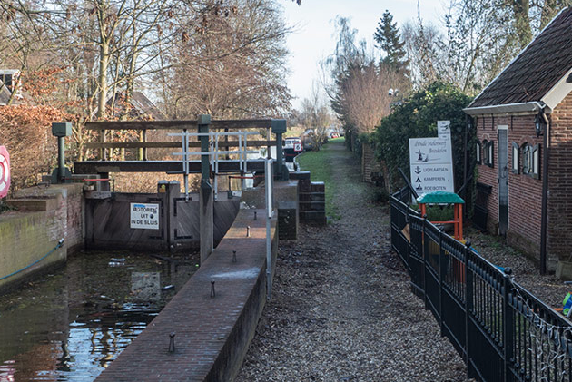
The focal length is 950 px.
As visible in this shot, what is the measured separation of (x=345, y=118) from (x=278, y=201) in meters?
52.5

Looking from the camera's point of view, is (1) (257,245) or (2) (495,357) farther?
(1) (257,245)

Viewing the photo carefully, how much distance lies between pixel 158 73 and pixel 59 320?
57.3ft

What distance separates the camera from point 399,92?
49.8m

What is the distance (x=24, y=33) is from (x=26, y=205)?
9.84 meters

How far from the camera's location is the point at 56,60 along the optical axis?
3093 centimetres

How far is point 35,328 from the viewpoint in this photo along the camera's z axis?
45.5 ft

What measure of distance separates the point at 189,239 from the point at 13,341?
10.0 metres

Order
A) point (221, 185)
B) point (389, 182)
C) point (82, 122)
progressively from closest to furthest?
point (82, 122), point (389, 182), point (221, 185)

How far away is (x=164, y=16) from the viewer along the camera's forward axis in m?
19.4

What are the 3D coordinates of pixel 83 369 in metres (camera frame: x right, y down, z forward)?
(-2.43, 2.14, 11.19)

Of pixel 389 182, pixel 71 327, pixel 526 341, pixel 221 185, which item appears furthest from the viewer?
pixel 221 185

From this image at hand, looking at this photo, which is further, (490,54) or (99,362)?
(490,54)

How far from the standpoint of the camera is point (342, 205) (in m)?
31.5

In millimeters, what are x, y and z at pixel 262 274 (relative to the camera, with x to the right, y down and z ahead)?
(-329, 1182, 13443)

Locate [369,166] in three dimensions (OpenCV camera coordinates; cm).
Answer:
(348, -100, 4003)

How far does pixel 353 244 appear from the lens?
849 inches

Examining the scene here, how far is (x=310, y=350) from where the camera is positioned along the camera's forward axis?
36.5 feet

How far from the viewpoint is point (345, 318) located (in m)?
13.2

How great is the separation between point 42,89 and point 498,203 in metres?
17.1

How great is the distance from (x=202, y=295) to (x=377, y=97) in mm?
49201

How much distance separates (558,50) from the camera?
19.6m

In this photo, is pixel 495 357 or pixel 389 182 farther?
pixel 389 182
